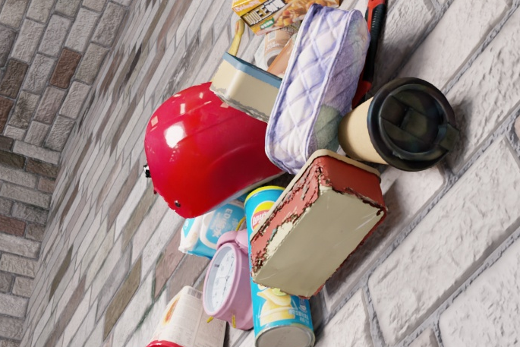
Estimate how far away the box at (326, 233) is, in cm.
75.2
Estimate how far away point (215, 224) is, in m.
1.028
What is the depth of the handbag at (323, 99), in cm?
81.5
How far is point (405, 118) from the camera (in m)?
0.677
